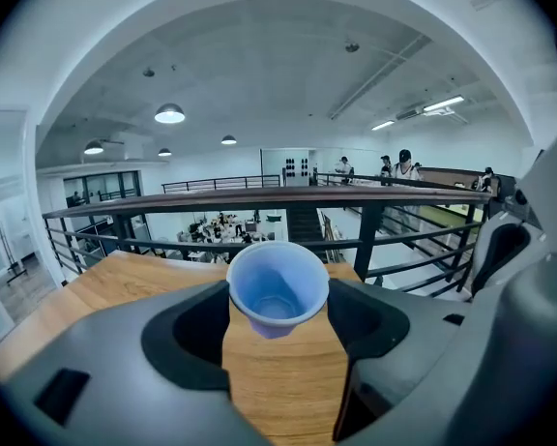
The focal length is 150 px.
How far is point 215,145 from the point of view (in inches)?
188.00

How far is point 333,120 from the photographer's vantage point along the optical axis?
455.6cm

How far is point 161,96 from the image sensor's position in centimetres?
226.6

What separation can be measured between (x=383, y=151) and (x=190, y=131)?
805.5 centimetres

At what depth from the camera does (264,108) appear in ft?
13.00

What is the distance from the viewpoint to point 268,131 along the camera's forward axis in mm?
4670

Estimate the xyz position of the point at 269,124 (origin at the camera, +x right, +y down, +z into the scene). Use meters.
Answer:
(-0.317, -3.477, 4.506)

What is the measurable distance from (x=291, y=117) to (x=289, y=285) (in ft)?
18.71

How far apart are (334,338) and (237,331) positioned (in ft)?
0.65

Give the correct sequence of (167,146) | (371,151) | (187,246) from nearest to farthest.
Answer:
(187,246) → (167,146) → (371,151)

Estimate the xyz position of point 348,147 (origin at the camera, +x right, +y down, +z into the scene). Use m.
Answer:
(2.885, -3.051, 5.204)

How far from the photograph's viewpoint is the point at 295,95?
3342mm

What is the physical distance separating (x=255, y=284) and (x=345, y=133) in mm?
6506

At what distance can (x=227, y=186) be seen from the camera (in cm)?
552.6

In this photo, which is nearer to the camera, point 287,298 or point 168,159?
point 287,298

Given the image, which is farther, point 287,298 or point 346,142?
point 346,142

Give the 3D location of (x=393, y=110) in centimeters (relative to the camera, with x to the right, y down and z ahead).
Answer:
(406.1, -385.5, 350.7)

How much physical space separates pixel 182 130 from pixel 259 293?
21.026 ft

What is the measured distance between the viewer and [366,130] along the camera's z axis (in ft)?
15.83

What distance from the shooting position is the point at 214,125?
169.07 inches

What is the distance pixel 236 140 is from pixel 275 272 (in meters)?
5.80

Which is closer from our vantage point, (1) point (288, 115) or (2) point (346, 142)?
(1) point (288, 115)

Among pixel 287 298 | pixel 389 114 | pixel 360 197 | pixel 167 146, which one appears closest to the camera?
pixel 287 298
